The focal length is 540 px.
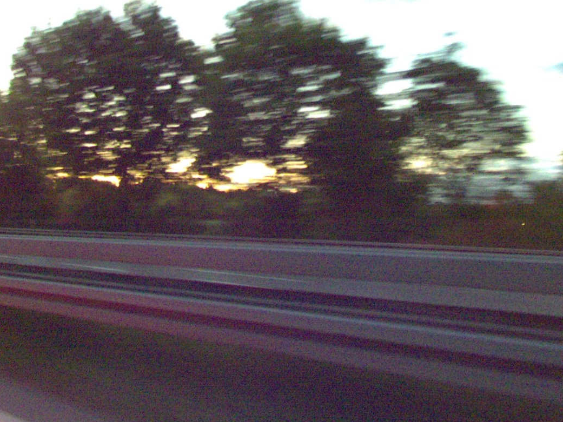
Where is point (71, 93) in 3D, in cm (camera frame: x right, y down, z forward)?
(-1024, -556, 2523)

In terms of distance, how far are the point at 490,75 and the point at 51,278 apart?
50.2 ft

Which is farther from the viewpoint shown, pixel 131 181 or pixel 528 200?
pixel 131 181

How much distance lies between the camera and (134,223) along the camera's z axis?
95.9 ft

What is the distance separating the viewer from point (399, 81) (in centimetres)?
2026

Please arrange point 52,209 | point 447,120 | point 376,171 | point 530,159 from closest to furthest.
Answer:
point 447,120
point 530,159
point 376,171
point 52,209

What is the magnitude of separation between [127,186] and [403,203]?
1472 centimetres

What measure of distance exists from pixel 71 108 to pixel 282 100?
1252 centimetres

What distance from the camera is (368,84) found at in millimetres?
22082

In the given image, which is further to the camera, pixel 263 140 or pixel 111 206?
pixel 111 206

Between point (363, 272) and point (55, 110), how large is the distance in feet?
58.3

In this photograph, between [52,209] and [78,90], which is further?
[52,209]

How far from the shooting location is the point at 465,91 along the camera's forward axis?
2136cm

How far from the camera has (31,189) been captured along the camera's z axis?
122 feet

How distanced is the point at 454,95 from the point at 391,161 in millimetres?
3935

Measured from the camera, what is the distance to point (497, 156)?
1828 centimetres

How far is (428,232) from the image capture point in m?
20.6

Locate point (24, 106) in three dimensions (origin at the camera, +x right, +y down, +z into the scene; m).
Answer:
(-15.47, -6.12, 30.83)

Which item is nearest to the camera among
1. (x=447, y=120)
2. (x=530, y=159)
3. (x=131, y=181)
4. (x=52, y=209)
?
(x=447, y=120)

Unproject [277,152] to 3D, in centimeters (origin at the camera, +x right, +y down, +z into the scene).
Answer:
(-19, -220, 2066)

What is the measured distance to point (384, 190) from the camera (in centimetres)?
2226

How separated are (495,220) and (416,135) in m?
4.98

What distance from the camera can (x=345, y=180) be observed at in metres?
21.1
